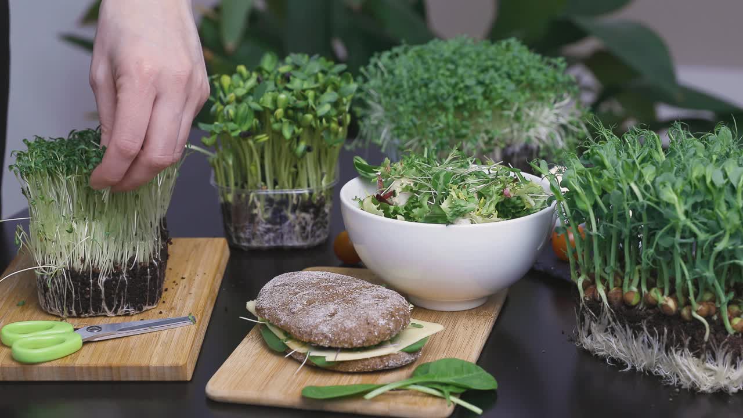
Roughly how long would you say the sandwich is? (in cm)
About 12.7 centimetres
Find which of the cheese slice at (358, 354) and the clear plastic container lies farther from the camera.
The clear plastic container
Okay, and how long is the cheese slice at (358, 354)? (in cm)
About 13.0 centimetres
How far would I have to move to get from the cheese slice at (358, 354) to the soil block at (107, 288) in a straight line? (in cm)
About 21.6 centimetres
